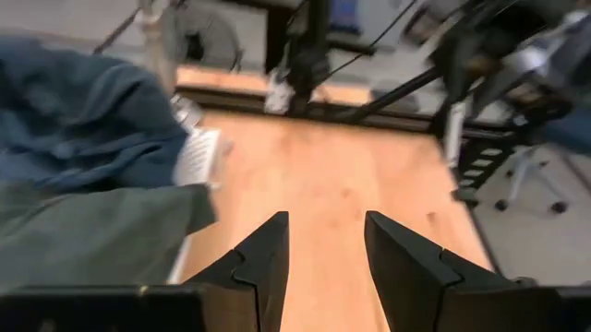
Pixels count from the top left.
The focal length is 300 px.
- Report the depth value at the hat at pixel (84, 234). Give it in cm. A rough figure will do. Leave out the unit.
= 24
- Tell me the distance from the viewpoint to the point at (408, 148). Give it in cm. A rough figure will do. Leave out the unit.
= 75
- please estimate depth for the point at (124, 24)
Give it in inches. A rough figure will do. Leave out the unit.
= 103
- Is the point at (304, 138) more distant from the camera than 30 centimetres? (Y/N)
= Y
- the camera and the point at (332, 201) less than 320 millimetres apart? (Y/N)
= N
